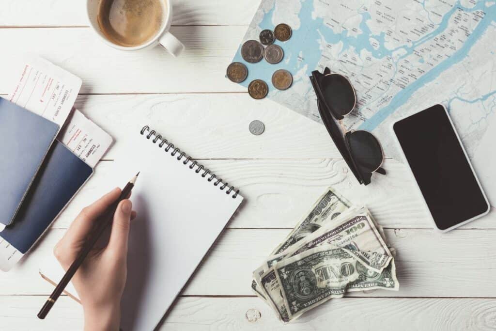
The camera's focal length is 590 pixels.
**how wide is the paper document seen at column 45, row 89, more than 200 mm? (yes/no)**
No

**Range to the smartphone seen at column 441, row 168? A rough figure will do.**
680 mm

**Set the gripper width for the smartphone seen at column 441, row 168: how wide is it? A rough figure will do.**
66 mm

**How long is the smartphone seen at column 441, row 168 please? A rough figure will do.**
139 mm

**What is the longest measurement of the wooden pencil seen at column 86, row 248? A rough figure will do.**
188 mm

